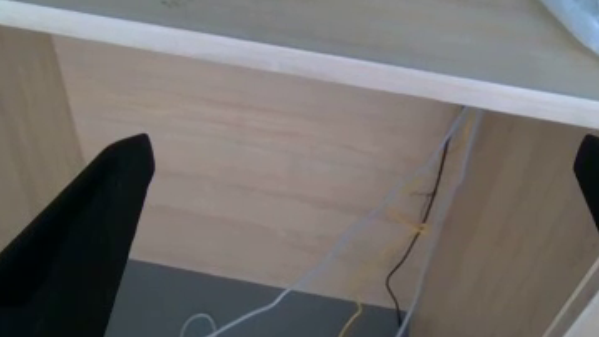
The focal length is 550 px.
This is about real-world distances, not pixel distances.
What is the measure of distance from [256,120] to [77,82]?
1.049 ft

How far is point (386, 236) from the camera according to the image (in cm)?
109.1

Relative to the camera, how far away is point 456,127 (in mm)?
867

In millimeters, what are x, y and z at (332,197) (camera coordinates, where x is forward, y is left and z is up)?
(1050, -68, -56)

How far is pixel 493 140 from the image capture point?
0.763m

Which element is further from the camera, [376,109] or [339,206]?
[339,206]

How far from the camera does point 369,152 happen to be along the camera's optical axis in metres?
0.956

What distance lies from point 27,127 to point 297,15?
2.386 feet

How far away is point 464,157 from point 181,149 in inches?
20.31

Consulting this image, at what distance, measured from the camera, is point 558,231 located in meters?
0.499

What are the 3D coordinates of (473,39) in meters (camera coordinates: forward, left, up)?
(0.335, -0.108, 0.080)

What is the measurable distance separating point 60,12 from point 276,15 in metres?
0.124

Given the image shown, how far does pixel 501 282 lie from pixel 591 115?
0.389m

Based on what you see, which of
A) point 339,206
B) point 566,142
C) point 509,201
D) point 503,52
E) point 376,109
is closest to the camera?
point 503,52

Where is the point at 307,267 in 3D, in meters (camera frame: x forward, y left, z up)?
(1.215, -0.023, -0.219)

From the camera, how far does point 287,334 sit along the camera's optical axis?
1.206 meters

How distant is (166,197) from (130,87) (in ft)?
0.886

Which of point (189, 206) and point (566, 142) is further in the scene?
point (189, 206)

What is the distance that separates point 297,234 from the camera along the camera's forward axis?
1144 millimetres

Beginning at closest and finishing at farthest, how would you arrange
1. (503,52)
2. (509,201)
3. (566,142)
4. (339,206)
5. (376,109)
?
(503,52), (566,142), (509,201), (376,109), (339,206)

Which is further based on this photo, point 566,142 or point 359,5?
point 566,142

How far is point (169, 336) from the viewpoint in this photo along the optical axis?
3.983 ft

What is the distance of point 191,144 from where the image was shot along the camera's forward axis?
1031mm
